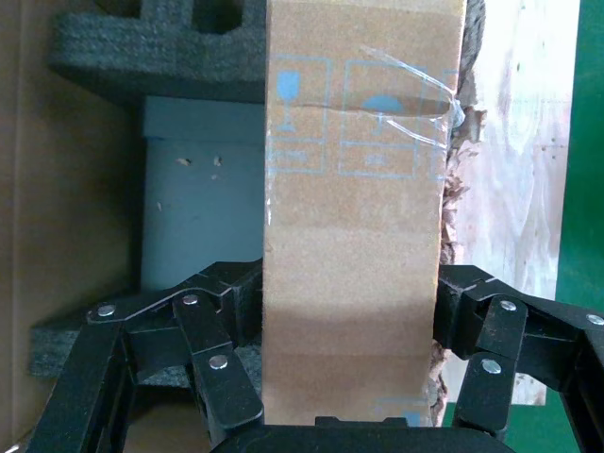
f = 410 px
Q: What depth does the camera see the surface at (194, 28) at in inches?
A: 13.2 inches
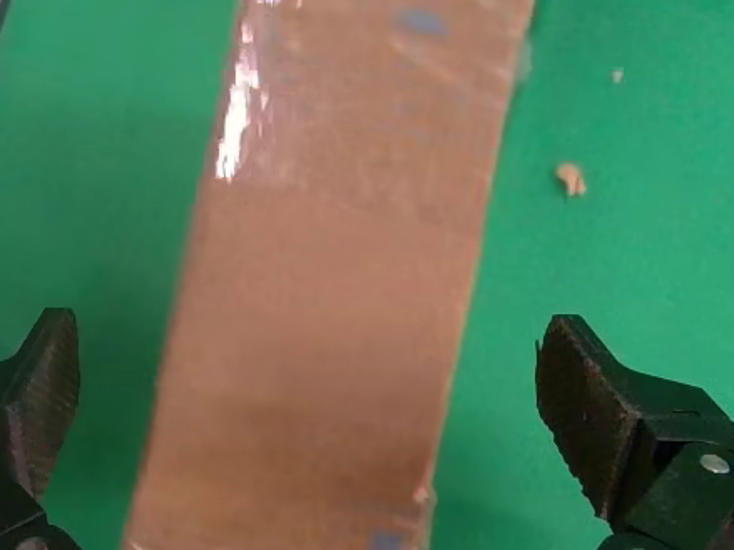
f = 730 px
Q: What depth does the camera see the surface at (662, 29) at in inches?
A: 15.6 inches
